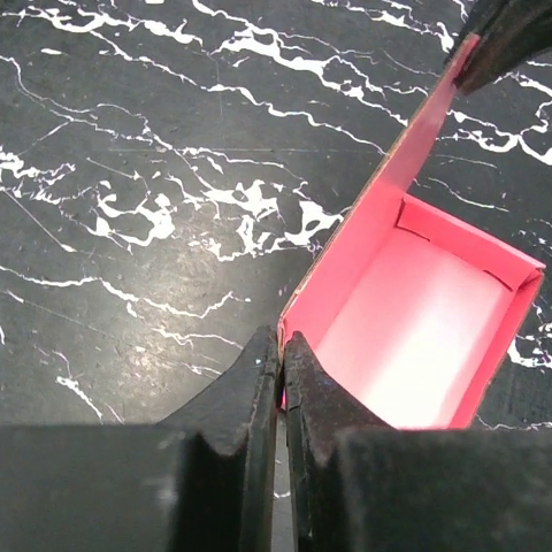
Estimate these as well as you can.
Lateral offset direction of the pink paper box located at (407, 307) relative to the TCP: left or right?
right
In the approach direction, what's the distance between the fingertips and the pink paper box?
0.075 metres
